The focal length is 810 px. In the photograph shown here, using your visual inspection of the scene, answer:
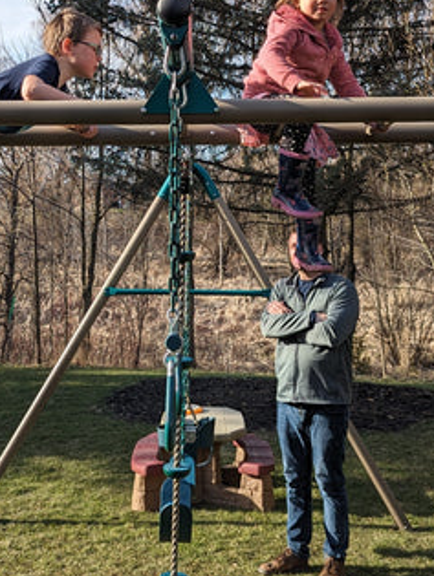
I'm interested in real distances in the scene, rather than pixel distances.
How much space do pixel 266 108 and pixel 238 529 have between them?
10.7ft

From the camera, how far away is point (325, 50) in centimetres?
303

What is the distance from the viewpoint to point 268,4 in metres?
8.08

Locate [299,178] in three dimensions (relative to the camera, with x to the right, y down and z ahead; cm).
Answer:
(33, -45, 327)

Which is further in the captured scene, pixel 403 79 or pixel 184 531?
pixel 403 79

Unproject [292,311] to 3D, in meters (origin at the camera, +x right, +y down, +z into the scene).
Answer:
(0.36, 0.10, 3.98)

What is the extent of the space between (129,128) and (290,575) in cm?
238

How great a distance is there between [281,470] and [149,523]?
57.5 inches

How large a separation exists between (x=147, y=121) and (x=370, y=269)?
14112 mm

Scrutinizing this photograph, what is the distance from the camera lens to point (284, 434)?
4168 millimetres

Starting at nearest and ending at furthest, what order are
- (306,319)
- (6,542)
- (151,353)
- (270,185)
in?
(306,319), (6,542), (270,185), (151,353)

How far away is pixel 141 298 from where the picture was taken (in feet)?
52.3

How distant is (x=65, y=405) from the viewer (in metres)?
8.08

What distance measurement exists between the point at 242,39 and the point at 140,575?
5.78 metres

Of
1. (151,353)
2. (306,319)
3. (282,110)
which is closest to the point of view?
(282,110)

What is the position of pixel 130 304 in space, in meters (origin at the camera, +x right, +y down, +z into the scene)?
(-1.75, 0.30, 16.57)

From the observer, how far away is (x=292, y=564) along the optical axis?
4280 mm

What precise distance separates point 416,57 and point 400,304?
7.95m

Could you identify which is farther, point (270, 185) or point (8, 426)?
point (270, 185)

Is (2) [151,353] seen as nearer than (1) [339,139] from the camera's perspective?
No

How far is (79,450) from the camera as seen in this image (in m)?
6.47

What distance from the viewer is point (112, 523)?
4.95 m

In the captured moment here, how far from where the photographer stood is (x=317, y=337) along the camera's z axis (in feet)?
12.6
